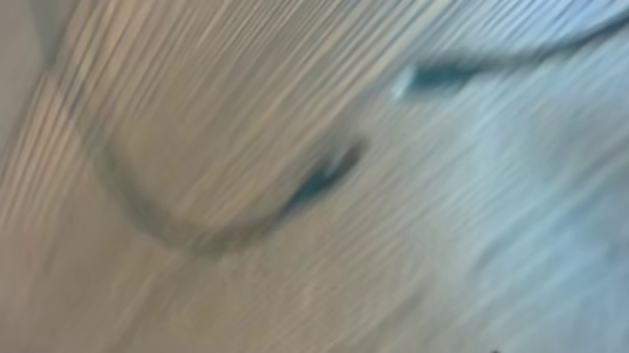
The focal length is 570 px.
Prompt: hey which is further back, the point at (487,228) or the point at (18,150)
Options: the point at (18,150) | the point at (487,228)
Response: the point at (18,150)

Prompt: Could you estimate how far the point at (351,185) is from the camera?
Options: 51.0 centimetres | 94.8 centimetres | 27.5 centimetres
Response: 27.5 centimetres

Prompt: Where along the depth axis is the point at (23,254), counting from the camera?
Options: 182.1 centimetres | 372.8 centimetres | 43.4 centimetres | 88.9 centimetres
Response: 43.4 centimetres

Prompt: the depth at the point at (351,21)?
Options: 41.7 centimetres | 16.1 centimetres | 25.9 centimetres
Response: 25.9 centimetres

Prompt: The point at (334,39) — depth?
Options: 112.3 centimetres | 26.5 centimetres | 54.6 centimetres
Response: 26.5 centimetres

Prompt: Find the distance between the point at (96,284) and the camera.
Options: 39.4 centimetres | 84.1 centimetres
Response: 39.4 centimetres

